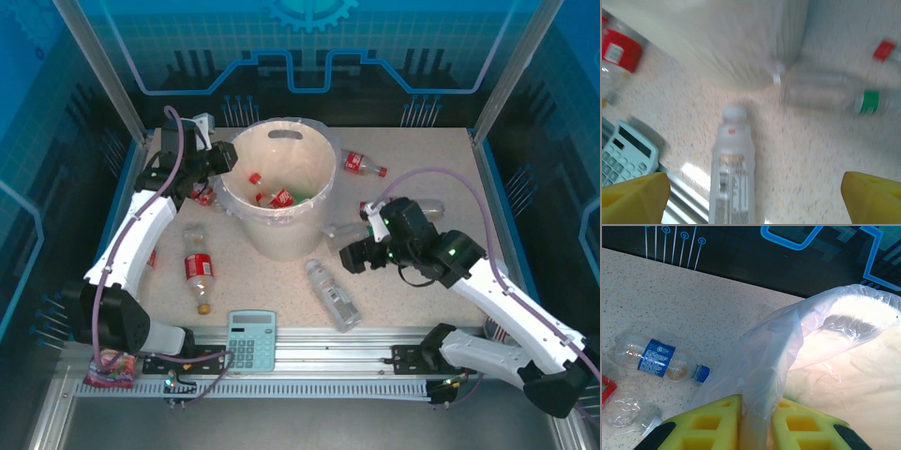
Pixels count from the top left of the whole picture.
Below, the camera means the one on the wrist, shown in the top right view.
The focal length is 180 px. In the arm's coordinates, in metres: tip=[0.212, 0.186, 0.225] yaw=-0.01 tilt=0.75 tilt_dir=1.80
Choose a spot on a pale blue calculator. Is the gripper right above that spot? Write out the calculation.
Pale blue calculator: at (626, 154)
Going straight down, the gripper lands at: (782, 169)
Gap right in the image ≈ -0.294 m
Gap up in the image ≈ 0.027 m
Image right, in the arm's axes = (cos(yaw), sin(yaw)) = (cos(-0.01), sin(-0.01)) = (1.000, -0.010)
Image up, in the arm's axes = (-sin(yaw), cos(yaw)) = (0.010, 1.000)
Move = gap right × image right + gap up × image up = -0.294 × (1.000, -0.010) + 0.027 × (0.010, 1.000) = (-0.294, 0.030) m
Target = tip + move = (0.212, 0.186) + (-0.294, 0.030) = (-0.082, 0.216) m
Length of the move = √((-0.294)² + 0.030²) = 0.296 m
Lined up (within 0.02 m)? 0.296 ≥ 0.02, so no
